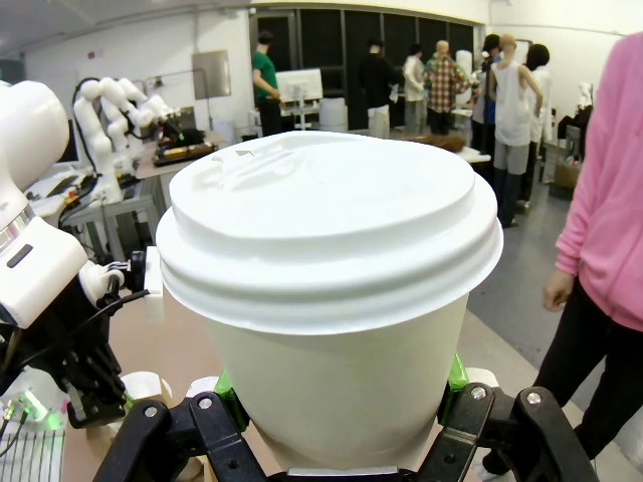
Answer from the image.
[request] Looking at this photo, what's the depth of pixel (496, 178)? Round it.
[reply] 3.0 m.
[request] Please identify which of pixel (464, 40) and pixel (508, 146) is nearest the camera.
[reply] Pixel (508, 146).
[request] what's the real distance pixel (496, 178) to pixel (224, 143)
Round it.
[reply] 2.3 m.
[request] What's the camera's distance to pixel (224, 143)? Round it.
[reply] 2.3 m.
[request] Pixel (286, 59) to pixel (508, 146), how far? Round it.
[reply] 4.5 m.
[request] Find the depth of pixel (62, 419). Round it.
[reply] 0.6 m.
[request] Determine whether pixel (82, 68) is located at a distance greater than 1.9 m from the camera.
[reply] Yes.
